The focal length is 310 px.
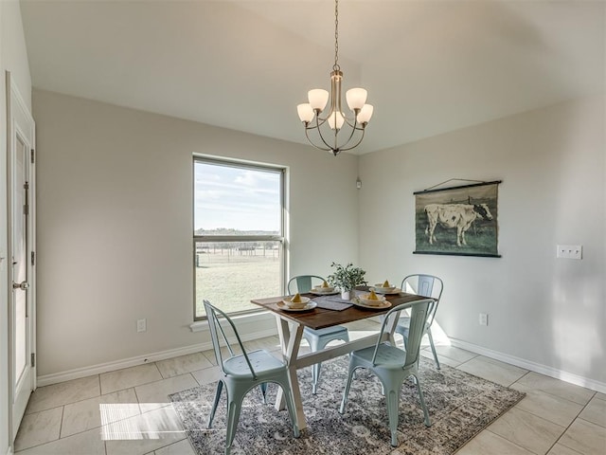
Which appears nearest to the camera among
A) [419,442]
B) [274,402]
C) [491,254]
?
[419,442]

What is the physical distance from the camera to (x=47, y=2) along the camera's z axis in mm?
2217

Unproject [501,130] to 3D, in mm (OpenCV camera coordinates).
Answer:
(2088, -1021, 3303)

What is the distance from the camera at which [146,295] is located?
3.20 meters

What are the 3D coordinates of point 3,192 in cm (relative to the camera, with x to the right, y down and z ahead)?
(-168, -19, 176)

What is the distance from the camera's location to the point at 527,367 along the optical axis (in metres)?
3.08

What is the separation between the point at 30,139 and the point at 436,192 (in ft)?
13.4

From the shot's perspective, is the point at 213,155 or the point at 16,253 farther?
the point at 213,155

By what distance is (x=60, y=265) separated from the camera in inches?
110

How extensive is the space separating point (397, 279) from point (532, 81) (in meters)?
2.67

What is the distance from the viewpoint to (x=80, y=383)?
276cm

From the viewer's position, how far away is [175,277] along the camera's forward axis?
11.1ft

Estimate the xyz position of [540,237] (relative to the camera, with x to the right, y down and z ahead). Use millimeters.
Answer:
(2279, 96, 3016)

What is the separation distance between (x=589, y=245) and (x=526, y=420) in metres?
1.58

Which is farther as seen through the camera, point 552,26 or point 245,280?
point 245,280

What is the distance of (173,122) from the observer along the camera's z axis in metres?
3.37

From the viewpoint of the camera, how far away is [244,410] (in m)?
2.33

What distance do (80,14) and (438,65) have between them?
9.99ft

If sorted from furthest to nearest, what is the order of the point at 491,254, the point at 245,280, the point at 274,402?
the point at 245,280 > the point at 491,254 > the point at 274,402

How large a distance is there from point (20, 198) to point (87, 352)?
1.48m

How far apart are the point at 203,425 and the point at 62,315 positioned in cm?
169

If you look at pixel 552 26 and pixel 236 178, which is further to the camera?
pixel 236 178

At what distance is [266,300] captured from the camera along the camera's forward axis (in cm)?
261
